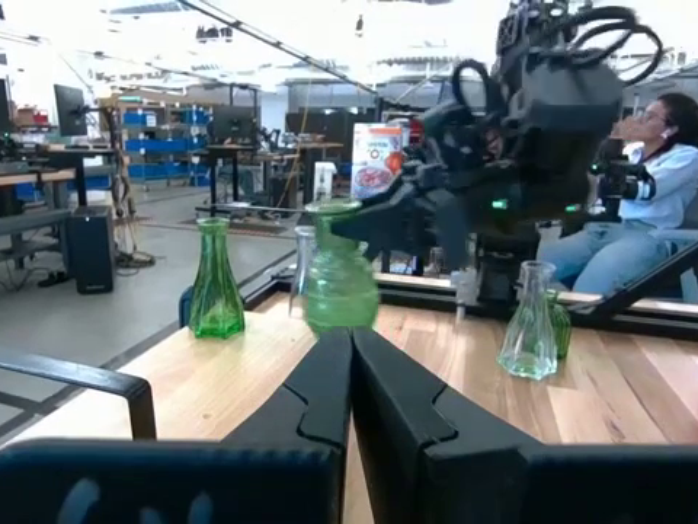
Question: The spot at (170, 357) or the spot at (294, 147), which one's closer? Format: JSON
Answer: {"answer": "spot at (170, 357)"}

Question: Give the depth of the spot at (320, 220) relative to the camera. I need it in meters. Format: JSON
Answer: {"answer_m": 0.42}

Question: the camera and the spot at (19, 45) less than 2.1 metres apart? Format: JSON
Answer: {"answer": false}

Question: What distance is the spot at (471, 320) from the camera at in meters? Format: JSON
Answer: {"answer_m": 0.73}

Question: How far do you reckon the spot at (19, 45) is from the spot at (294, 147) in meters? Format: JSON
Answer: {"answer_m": 2.87}

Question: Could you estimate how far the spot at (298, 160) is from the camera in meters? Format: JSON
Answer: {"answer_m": 5.03}

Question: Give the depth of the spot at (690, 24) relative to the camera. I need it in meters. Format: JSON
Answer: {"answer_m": 4.41}

